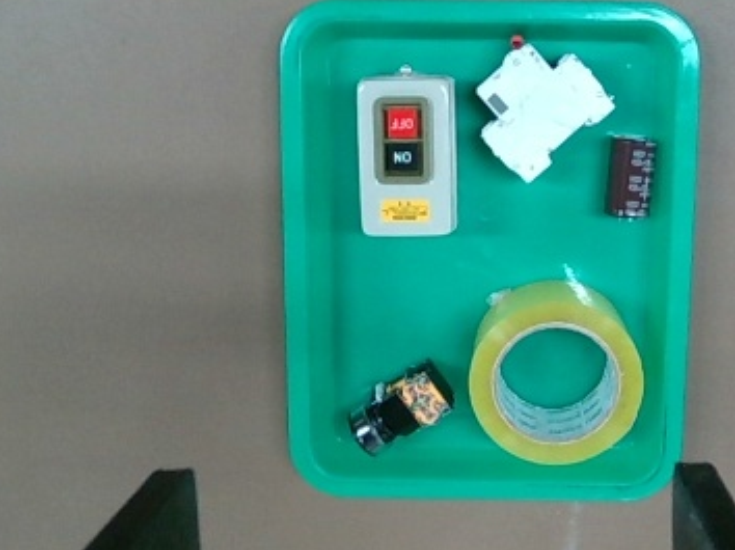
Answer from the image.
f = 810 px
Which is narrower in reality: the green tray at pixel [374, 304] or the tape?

the tape

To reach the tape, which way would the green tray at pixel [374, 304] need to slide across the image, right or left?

right

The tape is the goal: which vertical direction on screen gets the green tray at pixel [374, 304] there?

down

